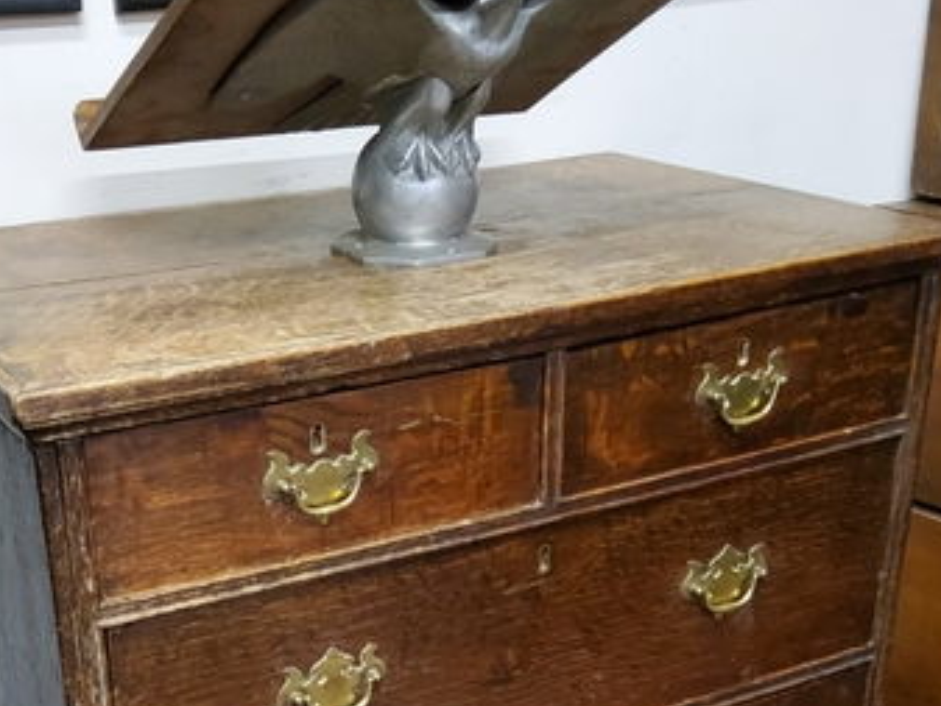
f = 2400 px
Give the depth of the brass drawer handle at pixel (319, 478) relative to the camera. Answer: 200.5 centimeters.
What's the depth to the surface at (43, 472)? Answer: 190.2 centimeters.
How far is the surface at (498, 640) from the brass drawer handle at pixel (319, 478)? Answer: 26.7 centimeters.
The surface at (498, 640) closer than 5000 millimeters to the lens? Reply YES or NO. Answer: YES.
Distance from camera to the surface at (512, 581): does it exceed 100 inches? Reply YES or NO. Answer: NO.
